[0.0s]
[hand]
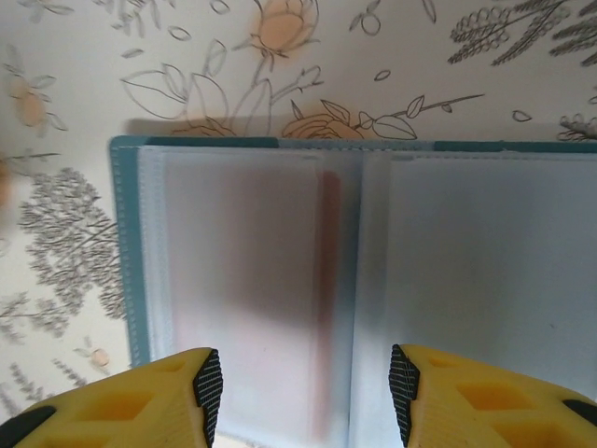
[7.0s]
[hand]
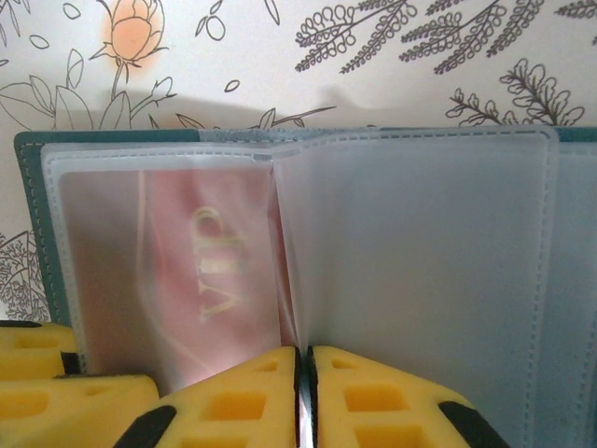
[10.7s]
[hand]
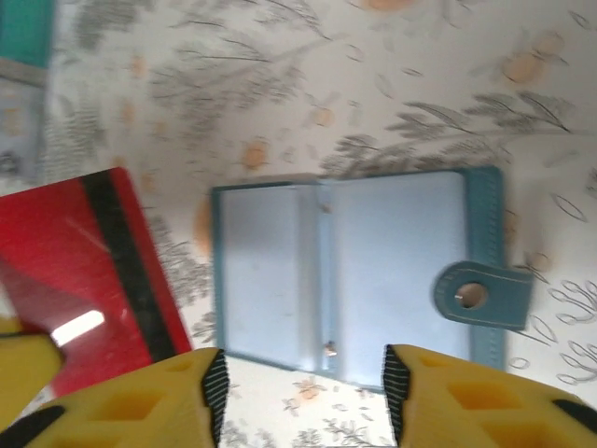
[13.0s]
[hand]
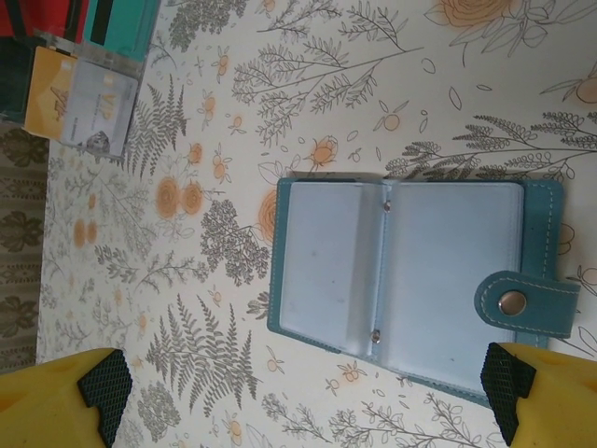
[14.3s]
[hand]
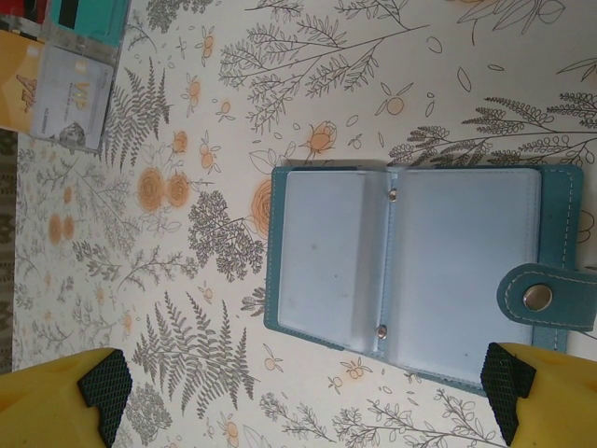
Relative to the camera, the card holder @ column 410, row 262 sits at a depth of 7 inches.
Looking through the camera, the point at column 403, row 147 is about 7 inches away.
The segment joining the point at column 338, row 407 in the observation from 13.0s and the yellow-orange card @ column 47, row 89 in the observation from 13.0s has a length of 16 inches.
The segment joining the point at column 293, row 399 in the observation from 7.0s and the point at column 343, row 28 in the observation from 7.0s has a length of 3 inches.
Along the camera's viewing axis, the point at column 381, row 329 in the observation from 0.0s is 4 inches out.
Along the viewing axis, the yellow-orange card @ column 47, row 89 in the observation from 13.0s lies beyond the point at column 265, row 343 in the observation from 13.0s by 4 inches.
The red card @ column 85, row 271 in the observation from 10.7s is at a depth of 5 inches.
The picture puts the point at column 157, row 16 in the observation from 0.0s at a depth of 4 inches.
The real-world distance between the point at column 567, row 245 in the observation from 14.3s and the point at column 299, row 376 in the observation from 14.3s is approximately 6 inches.
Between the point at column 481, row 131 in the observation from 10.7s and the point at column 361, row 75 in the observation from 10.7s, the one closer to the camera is the point at column 481, row 131 in the observation from 10.7s.
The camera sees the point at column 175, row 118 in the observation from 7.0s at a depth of 4 inches.
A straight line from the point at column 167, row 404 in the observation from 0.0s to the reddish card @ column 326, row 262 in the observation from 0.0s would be 2 inches long.
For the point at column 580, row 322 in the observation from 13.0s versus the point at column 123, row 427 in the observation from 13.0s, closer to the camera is the point at column 580, row 322 in the observation from 13.0s.
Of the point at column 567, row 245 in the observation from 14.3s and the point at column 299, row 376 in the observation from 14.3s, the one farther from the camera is the point at column 299, row 376 in the observation from 14.3s.
